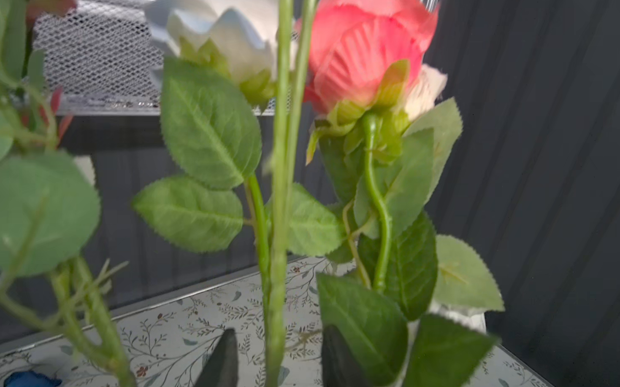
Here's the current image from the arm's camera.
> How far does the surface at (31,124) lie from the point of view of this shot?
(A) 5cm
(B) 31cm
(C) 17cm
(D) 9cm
(D)
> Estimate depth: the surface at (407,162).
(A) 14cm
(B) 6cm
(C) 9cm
(A)
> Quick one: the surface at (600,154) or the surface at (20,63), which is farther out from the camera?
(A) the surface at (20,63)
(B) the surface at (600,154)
(B)
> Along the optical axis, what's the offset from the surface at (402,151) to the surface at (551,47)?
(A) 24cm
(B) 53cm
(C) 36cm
(C)
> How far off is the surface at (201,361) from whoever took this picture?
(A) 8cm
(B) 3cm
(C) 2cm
(A)
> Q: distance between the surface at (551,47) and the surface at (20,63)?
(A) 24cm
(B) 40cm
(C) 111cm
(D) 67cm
(D)
